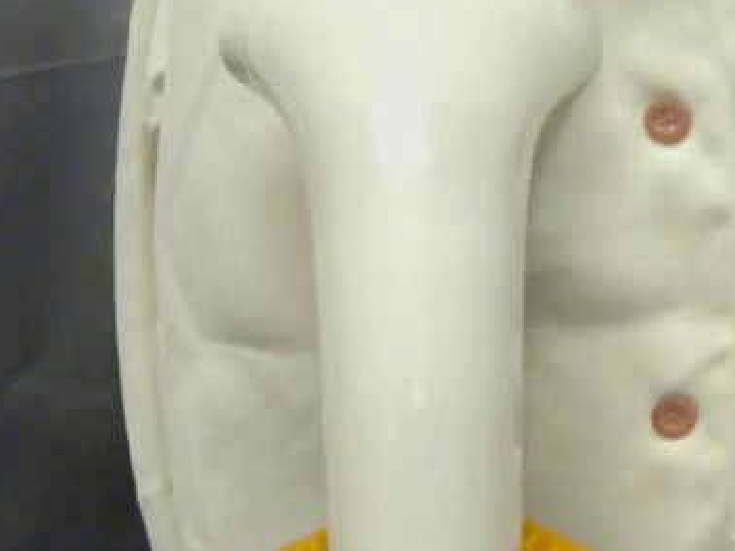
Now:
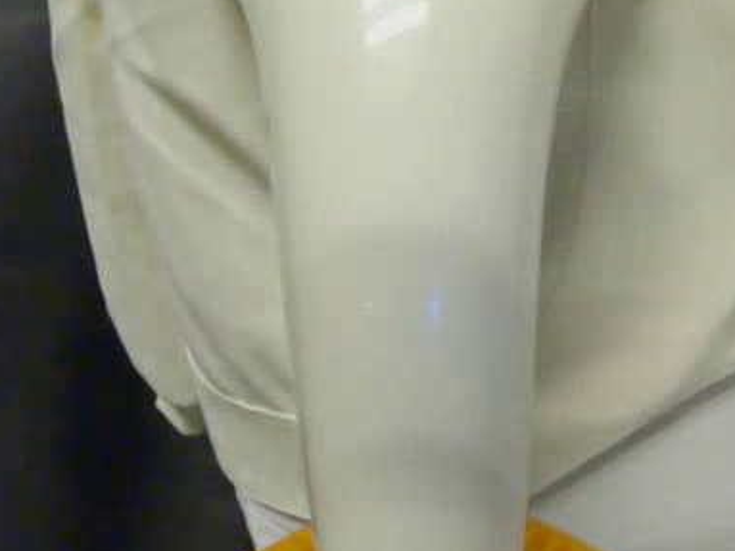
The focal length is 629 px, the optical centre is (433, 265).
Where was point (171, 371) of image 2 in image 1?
out of view
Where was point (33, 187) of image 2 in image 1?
[97, 523]
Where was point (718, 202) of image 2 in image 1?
out of view
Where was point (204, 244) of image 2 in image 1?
out of view
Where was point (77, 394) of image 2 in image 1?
out of view
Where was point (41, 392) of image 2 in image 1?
out of view
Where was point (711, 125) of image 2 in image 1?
out of view
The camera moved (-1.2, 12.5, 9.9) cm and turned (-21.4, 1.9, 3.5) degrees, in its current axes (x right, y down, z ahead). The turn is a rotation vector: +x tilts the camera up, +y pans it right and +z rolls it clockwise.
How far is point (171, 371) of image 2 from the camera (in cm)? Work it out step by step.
In image 1: out of view, so can't triangulate
Depth ≈ 24.6 cm
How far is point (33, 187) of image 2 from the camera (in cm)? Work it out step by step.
In image 1: (97, 523)
Lens distortion: too large to triangulate
Depth ≈ 29.6 cm
